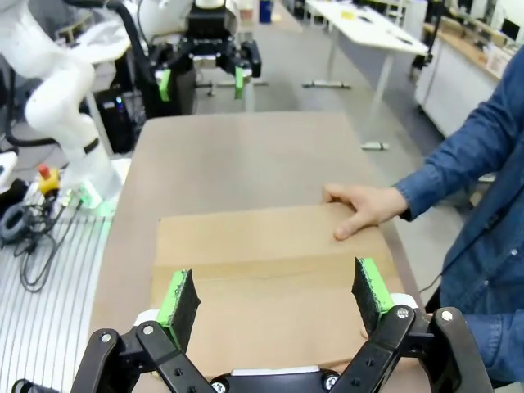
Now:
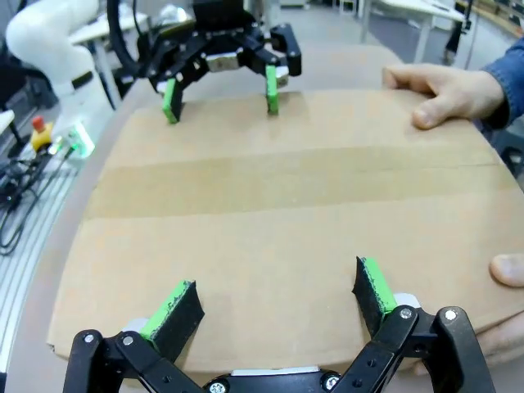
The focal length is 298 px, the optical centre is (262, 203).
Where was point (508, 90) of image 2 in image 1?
[410, 203]
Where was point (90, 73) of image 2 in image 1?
[97, 139]
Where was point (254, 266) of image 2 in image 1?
[245, 328]
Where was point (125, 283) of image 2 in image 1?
hidden
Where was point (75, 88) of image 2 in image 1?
[86, 153]
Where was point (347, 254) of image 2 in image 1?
[285, 322]
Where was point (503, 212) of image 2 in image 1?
hidden
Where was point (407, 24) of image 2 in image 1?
hidden
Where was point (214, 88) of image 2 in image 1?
[201, 162]
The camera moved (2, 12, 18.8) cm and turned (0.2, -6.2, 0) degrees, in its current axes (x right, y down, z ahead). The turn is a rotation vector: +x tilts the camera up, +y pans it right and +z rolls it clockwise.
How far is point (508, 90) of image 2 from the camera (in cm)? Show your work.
Match in image 1: (410, 203)
Lens distortion: too large to triangulate
Estimated depth ≈ 21.9 cm
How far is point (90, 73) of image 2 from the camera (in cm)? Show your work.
Match in image 1: (97, 139)
Lens distortion: too large to triangulate
Estimated depth ≈ 51.9 cm
